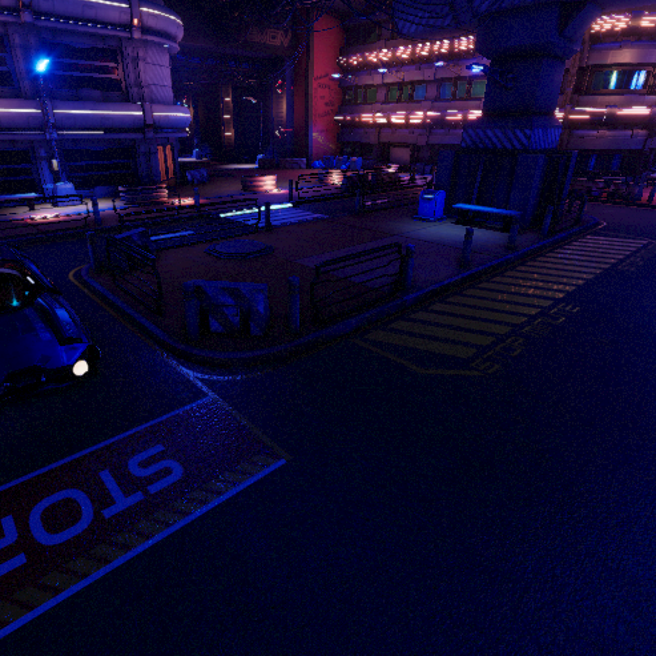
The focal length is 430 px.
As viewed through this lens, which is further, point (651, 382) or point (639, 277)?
point (639, 277)

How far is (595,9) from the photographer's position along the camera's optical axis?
14986 mm

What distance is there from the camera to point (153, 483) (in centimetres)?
481

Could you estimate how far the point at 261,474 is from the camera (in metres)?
5.04

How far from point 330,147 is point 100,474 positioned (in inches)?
1609

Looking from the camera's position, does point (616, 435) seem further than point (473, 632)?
Yes

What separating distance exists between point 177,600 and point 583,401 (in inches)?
240

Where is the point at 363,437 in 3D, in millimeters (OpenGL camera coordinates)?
(449, -1435, -5741)

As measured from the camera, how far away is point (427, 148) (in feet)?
116

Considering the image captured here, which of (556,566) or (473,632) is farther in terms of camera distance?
(556,566)

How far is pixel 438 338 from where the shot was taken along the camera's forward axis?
847 cm

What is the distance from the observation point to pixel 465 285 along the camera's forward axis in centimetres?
1134

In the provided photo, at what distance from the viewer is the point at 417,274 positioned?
11420 millimetres

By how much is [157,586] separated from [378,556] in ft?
6.70

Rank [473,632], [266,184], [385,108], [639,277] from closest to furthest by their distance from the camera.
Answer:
[473,632] < [639,277] < [266,184] < [385,108]

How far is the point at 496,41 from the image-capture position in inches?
625

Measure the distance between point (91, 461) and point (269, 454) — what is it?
2.18 meters

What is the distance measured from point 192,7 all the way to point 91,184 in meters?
17.5

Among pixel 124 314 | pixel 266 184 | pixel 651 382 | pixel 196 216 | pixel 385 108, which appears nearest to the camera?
pixel 651 382

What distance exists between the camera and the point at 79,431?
5530 mm

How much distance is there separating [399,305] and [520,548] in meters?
5.90

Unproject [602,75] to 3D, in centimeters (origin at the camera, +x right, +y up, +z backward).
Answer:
(1659, 1548, -2684)

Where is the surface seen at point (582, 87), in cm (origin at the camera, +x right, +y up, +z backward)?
(1565, 1501, -2725)
